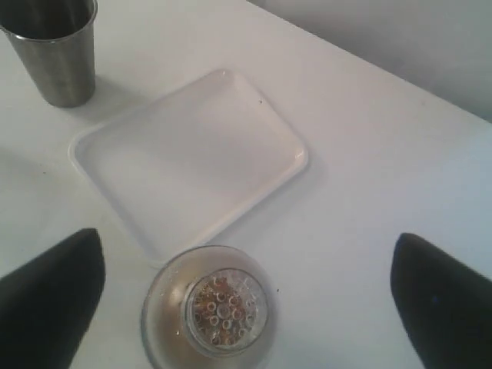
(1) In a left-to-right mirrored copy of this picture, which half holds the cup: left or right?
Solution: right
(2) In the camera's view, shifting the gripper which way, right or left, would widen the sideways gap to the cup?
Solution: right
